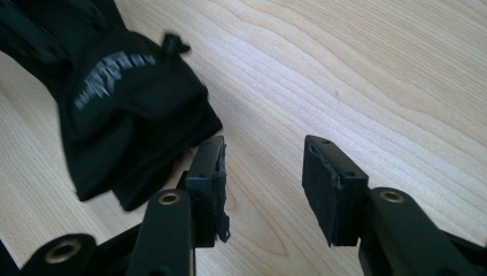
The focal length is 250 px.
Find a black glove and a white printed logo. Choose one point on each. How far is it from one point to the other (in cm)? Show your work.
Black glove: pixel (129, 93), depth ≈ 12.2 cm
White printed logo: pixel (103, 76), depth ≈ 12.4 cm
Offset across the image ≈ 1.6 cm
Depth offset = 12.4 − 12.2 = 0.2 cm
Distance = √(offset across the image² + depth offset²) = √(1.6² + 0.2²) = 1.6 cm
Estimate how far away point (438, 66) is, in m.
0.174
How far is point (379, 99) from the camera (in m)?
0.170
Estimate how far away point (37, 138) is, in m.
0.181
